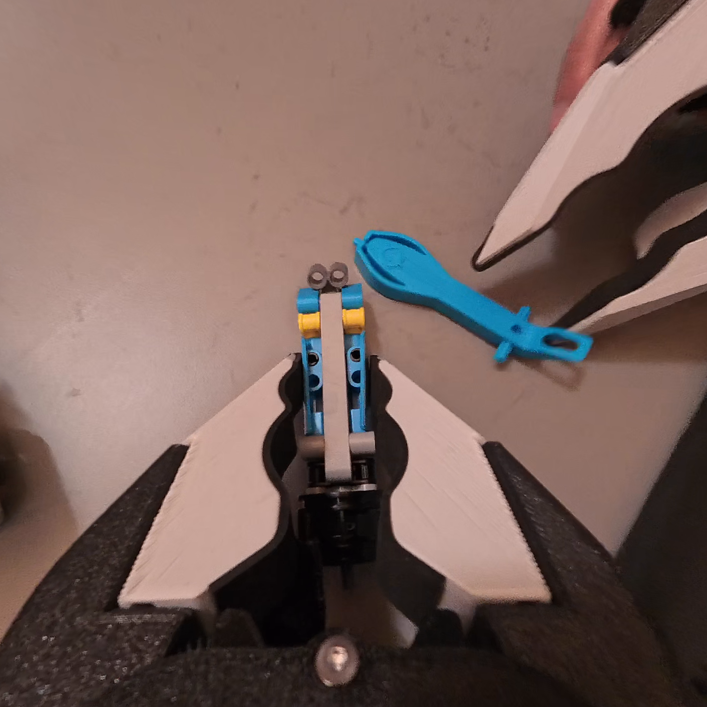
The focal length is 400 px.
Pick the nearer of the point at x=139, y=322 and the point at x=642, y=41. Answer: the point at x=642, y=41
Given the point at x=2, y=529 and the point at x=333, y=99, return the one farther from the camera. Answer: the point at x=333, y=99
The point at x=151, y=63 farther than the point at x=592, y=614 by, in centimetres? Answer: 14.6 centimeters
For this image, determine the depth of the point at x=498, y=82. Report lengths in centimetres. Answer: 22.9 centimeters
For the log: distance between the point at x=498, y=82 and the point at x=151, y=63, in centimetres? Answer: 17.1 centimeters
